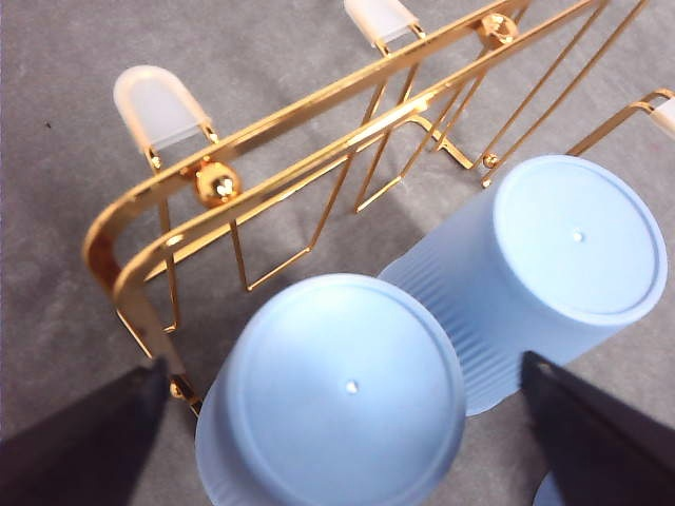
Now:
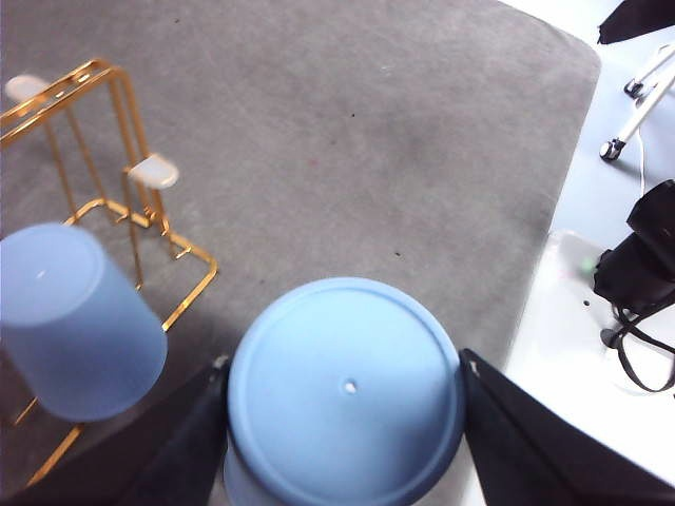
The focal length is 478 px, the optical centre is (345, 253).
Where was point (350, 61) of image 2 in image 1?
out of view
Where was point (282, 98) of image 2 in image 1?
[626, 53]
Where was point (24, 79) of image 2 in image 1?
out of view
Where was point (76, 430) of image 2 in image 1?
hidden
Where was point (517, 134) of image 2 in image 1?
out of view
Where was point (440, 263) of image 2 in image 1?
out of view
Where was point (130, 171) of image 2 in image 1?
[654, 109]
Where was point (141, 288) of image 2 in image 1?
hidden
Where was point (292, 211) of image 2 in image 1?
hidden
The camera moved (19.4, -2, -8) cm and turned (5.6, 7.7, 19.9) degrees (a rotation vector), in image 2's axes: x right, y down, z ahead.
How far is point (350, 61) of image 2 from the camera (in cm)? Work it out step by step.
Same point in image 1: out of view, so can't triangulate
Depth: about 60.6 cm
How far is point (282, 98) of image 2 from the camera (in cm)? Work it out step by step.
Same point in image 1: (626, 53)
Lens distortion: small
With the camera's turn undone = (626, 53) rotated by (-5.6, -7.7, -19.9) degrees = (470, 50)
Parallax in x = 470 - 282 = 188 px
Pixels from centre = 470 - 345 = 125 px
Depth = (focal length * move right - pixels from centre * move ahead) / parallax = (478 * 19.4 - 125 * (-8)) / 188 = (9273.2 - (-1000)) / 188 = 10273.2 / 188 = 54.6 cm
